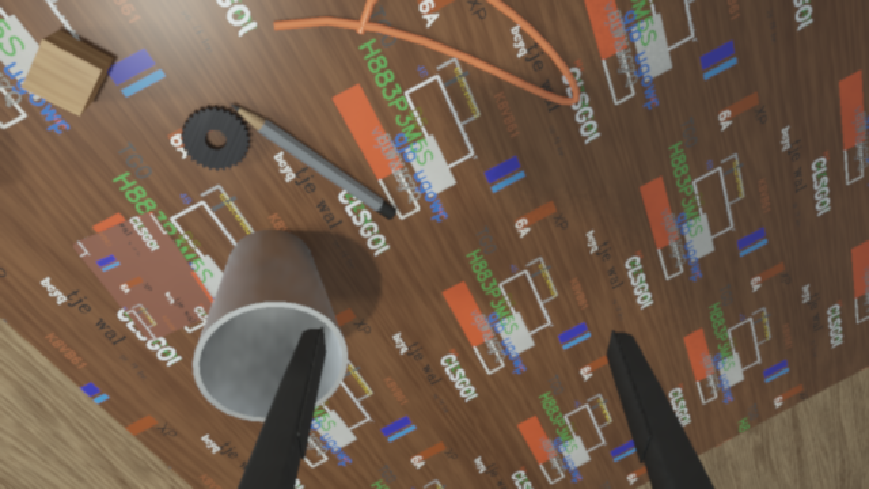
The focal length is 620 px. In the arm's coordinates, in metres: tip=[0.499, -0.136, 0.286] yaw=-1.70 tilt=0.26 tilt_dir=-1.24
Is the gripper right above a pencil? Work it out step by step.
Pencil: at (318, 163)
Spot straight below the gripper: (350, 90)
Error right in the picture ≈ -0.024 m
Error up in the picture ≈ -0.043 m
Picture right, in the arm's axes = (cos(yaw), sin(yaw)) = (cos(-1.70), sin(-1.70)) = (-0.129, -0.992)
Picture up, in the arm's axes = (-sin(yaw), cos(yaw)) = (0.992, -0.129)
Move = error right × picture right + error up × picture up = -0.024 × (-0.129, -0.992) + (-0.043) × (0.992, -0.129) = (-0.040, 0.029) m
New position = tip + move = (0.499, -0.136) + (-0.040, 0.029) = (0.459, -0.107) m
Distance to move = √((-0.040)² + 0.029²) = 0.049 m
Lined up (within 0.02 m)? 0.049 ≥ 0.02, so no
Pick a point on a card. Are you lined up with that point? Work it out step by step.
Card: at (147, 275)
Spot straight below the gripper: (350, 90)
Error right in the picture ≈ -0.139 m
Error up in the picture ≈ -0.116 m
Picture right, in the arm's axes = (cos(yaw), sin(yaw)) = (cos(-1.70), sin(-1.70)) = (-0.129, -0.992)
Picture up, in the arm's axes = (-sin(yaw), cos(yaw)) = (0.992, -0.129)
Move = error right × picture right + error up × picture up = -0.139 × (-0.129, -0.992) + (-0.116) × (0.992, -0.129) = (-0.097, 0.153) m
New position = tip + move = (0.499, -0.136) + (-0.097, 0.153) = (0.402, 0.017) m
Distance to move = √((-0.097)² + 0.153²) = 0.181 m
Lined up (within 0.02 m)? 0.181 ≥ 0.02, so no
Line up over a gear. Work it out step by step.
Gear: at (215, 122)
Spot straight below the gripper: (350, 90)
Error right in the picture ≈ -0.082 m
Error up in the picture ≈ -0.014 m
Picture right, in the arm's axes = (cos(yaw), sin(yaw)) = (cos(-1.70), sin(-1.70)) = (-0.129, -0.992)
Picture up, in the arm's axes = (-sin(yaw), cos(yaw)) = (0.992, -0.129)
Move = error right × picture right + error up × picture up = -0.082 × (-0.129, -0.992) + (-0.014) × (0.992, -0.129) = (-0.003, 0.083) m
New position = tip + move = (0.499, -0.136) + (-0.003, 0.083) = (0.496, -0.053) m
Distance to move = √((-0.003)² + 0.083²) = 0.083 m
Lined up to begin with (within 0.02 m)? 0.083 ≥ 0.02, so no
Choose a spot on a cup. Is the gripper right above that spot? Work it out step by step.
Cup: at (265, 334)
Spot straight below the gripper: (350, 90)
Error right in the picture ≈ -0.068 m
Error up in the picture ≈ -0.147 m
Picture right, in the arm's axes = (cos(yaw), sin(yaw)) = (cos(-1.70), sin(-1.70)) = (-0.129, -0.992)
Picture up, in the arm's axes = (-sin(yaw), cos(yaw)) = (0.992, -0.129)
Move = error right × picture right + error up × picture up = -0.068 × (-0.129, -0.992) + (-0.147) × (0.992, -0.129) = (-0.137, 0.086) m
New position = tip + move = (0.499, -0.136) + (-0.137, 0.086) = (0.362, -0.050) m
Distance to move = √((-0.137)² + 0.086²) = 0.162 m
Lined up (within 0.02 m)? 0.162 ≥ 0.02, so no
